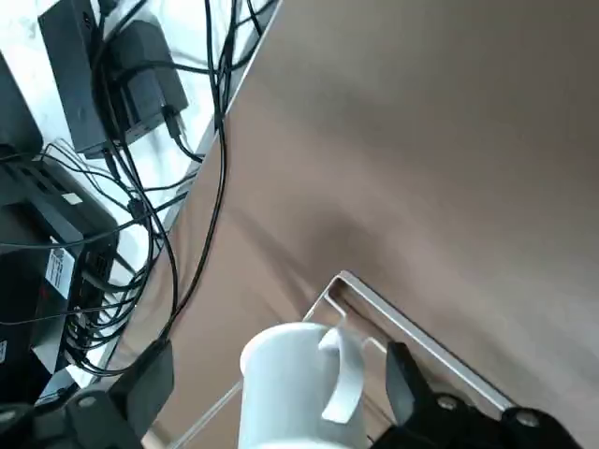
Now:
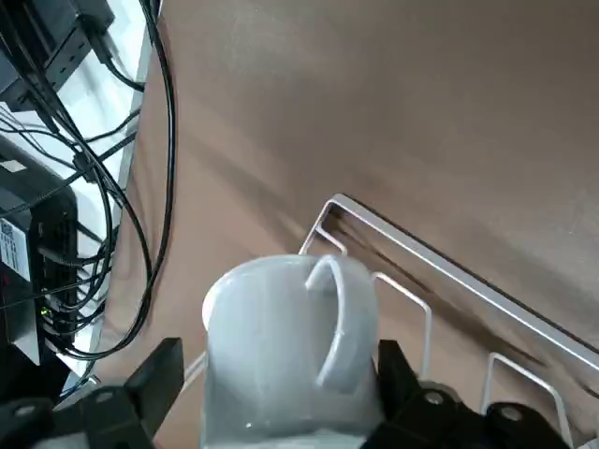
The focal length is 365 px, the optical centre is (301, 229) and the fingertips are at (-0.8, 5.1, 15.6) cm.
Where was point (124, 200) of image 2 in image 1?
[165, 242]
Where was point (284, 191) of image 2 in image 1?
[304, 260]
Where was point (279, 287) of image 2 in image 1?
[299, 347]
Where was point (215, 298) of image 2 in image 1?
[255, 353]
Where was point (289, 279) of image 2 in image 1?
[307, 342]
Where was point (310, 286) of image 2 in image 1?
[320, 348]
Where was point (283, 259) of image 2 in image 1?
[302, 326]
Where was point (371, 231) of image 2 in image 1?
[368, 304]
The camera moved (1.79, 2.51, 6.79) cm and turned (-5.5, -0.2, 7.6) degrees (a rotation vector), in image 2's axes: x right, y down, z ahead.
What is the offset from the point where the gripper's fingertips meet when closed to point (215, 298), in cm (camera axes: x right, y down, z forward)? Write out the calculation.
Same point in image 1: (255, 353)
Lens distortion: small
Without the rotation = (255, 353) rotated by (5.5, 0.2, -7.6) degrees = (272, 320)
Disparity in x = 272 − 215 = 57 px
Pixels from centre = 272 − 301 = -29 px
Depth = (focal length × move right − pixels from centre × move ahead) ÷ disparity = (365 × 1.79 − (-29) × 6.79) ÷ 57 = (653.35 − (-196.91)) ÷ 57 = 850.26 ÷ 57 = 14.9 cm
Right of the camera = (x − centre x) × depth ÷ focal length = (215 − 301) × 14.9 ÷ 365 = -3.5 cm
Down from the camera = (y − centre y) × depth ÷ focal length = (298 − 229) × 14.9 ÷ 365 = 2.8 cm
From the fingertips = (right, down, depth) − fingertips = (-3.5, 2.8, 14.9) − (-0.8, 5.1, 15.6) = (-2.7, -2.3, -0.7) cm
If I closed now, would that point be between the fingertips? no
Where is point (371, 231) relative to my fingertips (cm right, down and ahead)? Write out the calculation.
Same point in image 1: (368, 304)
Lens distortion: small
Without the rotation = (368, 304) rotated by (5.5, 0.2, -7.6) degrees = (375, 259)
Disparity in y = 259 − 231 = 28 px
Pixels from centre = 259 − 229 = 30 px
Depth = (focal length × move down − pixels from centre × move ahead) ÷ disparity = (365 × 2.51 − 30 × 6.79) ÷ 28 = (916.15 − 203.7) ÷ 28 = 712.45 ÷ 28 = 25.4 cm
Right of the camera = (x − centre x) × depth ÷ focal length = (371 − 301) × 25.4 ÷ 365 = 4.9 cm
Down from the camera = (y − centre y) × depth ÷ focal length = (231 − 229) × 25.4 ÷ 365 = 0.1 cm
From the fingertips = (right, down, depth) − fingertips = (4.9, 0.1, 25.4) − (-0.8, 5.1, 15.6) = (5.7, -5.0, 9.8) cm
If I closed now, would that point be between the fingertips? no
